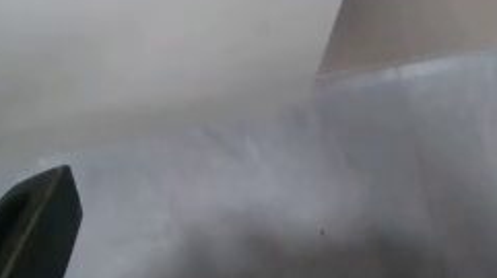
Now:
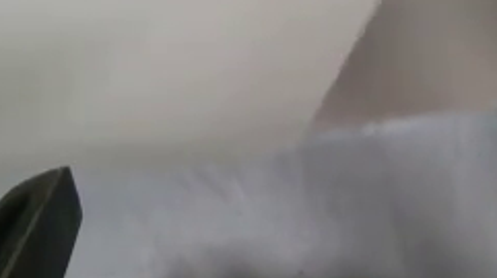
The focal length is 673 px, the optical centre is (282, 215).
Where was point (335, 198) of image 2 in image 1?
[354, 151]
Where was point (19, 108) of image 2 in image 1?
out of view
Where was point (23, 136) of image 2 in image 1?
[7, 108]
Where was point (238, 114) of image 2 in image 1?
[233, 68]
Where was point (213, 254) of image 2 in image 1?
[229, 217]
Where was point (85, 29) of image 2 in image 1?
out of view
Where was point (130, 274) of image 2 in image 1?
[146, 243]
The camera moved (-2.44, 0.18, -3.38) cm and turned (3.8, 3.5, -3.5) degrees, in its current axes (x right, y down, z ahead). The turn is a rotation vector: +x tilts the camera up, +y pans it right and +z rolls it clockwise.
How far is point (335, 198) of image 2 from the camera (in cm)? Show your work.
Same point in image 1: (354, 151)
Lens distortion: small
Without the rotation = (354, 151) rotated by (-3.8, -3.5, 3.5) degrees = (315, 199)
Shift in x = 315 - 335 = -20 px
Pixels from centre = 315 - 282 = 33 px
Depth = (focal length × move right - pixels from centre × move ahead) / shift = (673 × (-2.44) - 33 × (-3.38)) / (-20) = (-1642.12 - (-111.54)) / (-20) = -1530.58 / (-20) = 76.5 cm
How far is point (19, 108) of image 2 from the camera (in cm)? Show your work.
Same point in image 1: out of view, so can't triangulate
Depth ≈ 41.6 cm
